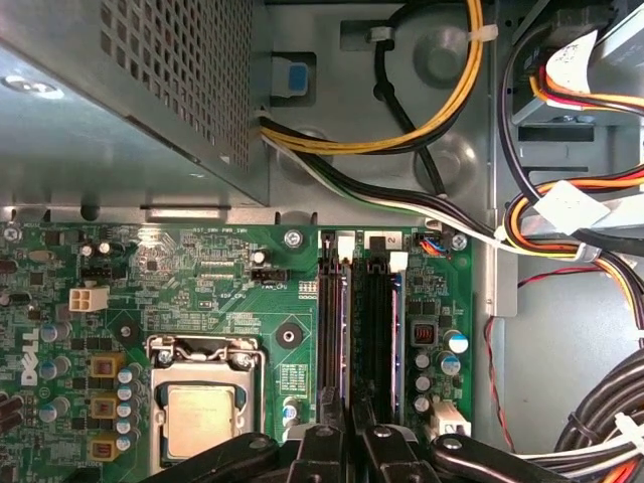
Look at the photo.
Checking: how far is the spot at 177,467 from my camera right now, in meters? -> Around 0.085 m.
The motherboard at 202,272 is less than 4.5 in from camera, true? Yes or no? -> No.
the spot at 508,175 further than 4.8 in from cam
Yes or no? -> Yes.
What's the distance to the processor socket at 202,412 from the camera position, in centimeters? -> Around 17.4 cm.
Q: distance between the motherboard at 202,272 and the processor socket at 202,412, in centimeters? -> Around 6.1 cm.
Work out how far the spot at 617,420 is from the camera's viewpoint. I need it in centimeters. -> Around 12.1 cm.
